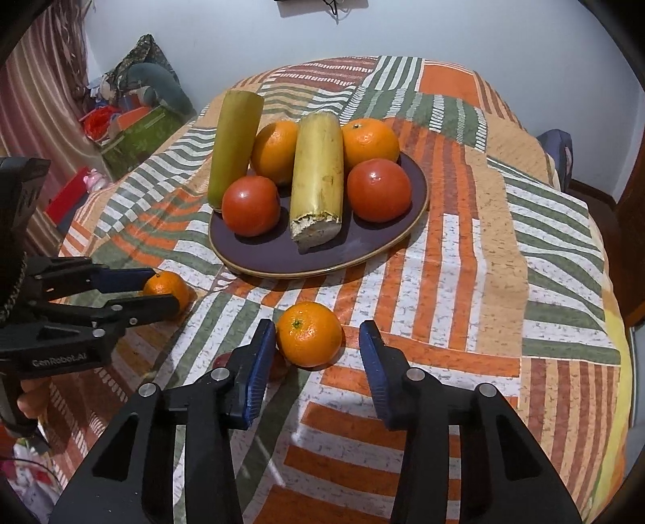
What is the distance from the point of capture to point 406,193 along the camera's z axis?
0.16m

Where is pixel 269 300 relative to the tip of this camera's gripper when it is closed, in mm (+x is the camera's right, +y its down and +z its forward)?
(-31, -15, 30)

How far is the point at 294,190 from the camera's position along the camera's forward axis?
16.8cm

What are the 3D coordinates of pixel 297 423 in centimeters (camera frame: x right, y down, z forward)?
(-0.9, 7.6, 10.4)

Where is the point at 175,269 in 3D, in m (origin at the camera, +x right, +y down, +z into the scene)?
(-0.125, 0.002, 0.198)

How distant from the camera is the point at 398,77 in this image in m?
0.36

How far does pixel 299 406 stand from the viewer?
0.11 metres

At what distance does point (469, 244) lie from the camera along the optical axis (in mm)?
153

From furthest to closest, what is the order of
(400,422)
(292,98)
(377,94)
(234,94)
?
(292,98)
(377,94)
(234,94)
(400,422)

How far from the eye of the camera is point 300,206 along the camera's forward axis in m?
0.16

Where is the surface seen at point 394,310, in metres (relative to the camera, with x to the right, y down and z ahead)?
(0.046, 0.025, 0.139)

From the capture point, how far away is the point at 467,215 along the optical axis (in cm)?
16.8

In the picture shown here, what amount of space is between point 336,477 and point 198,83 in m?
1.72

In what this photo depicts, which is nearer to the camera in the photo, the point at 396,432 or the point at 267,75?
the point at 396,432

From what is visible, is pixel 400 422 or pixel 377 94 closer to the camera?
pixel 400 422

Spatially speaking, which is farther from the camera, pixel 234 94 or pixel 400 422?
pixel 234 94

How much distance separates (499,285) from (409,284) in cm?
6.1

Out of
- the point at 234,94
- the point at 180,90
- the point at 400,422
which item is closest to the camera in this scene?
the point at 400,422

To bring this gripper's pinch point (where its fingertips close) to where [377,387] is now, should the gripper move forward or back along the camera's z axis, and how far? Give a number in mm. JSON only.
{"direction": "back", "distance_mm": 47}

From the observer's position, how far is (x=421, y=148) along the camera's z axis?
260 millimetres

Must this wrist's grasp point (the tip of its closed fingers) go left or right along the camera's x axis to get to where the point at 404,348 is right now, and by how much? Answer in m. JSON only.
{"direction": "right", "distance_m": 0.048}

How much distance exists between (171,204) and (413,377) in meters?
0.31

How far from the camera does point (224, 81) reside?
1.06 metres

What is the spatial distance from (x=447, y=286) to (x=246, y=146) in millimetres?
185

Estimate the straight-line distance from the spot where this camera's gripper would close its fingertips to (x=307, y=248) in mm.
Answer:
69

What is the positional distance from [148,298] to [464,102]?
47.8 centimetres

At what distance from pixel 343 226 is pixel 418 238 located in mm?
57
